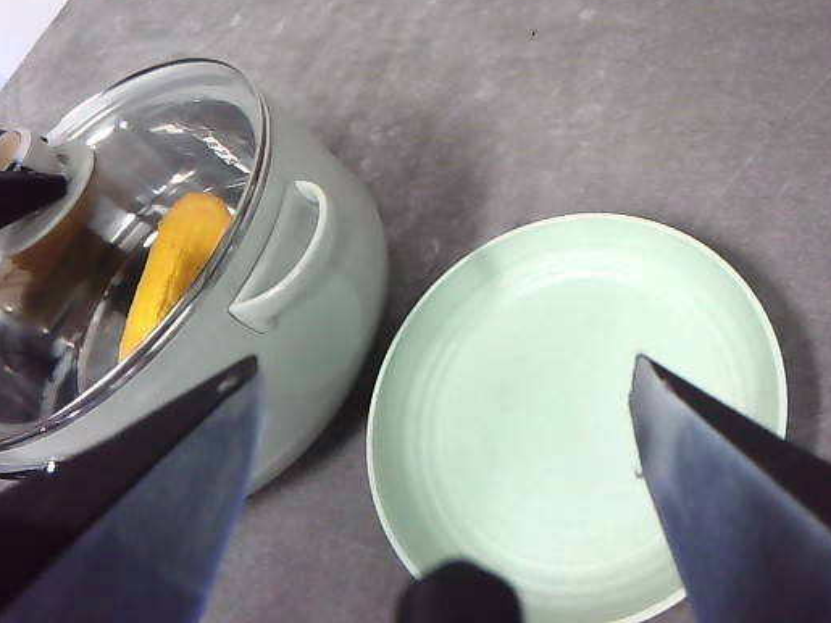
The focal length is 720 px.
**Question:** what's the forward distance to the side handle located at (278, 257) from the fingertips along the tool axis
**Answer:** Projected onto the approach axis, the distance from the fingertips to the side handle located at (278, 257) comes to 20.1 cm.

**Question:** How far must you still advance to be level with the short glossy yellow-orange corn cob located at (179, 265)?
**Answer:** The gripper's remaining advance to be level with the short glossy yellow-orange corn cob located at (179, 265) is 27.6 cm.

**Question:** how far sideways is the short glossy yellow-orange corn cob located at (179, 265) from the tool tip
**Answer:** The lateral move that lines the hand up with the short glossy yellow-orange corn cob located at (179, 265) is 15.6 cm to the left.

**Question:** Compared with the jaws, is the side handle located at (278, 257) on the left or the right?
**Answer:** To bring the tool in line with the side handle located at (278, 257), nudge it left.

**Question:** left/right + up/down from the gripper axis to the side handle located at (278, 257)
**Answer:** To line the gripper up with the side handle located at (278, 257) in its own frame, it should move 8.0 cm to the left and 6.3 cm down.

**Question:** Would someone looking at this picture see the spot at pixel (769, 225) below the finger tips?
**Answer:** No.

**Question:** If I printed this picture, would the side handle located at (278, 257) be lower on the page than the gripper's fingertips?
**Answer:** No.

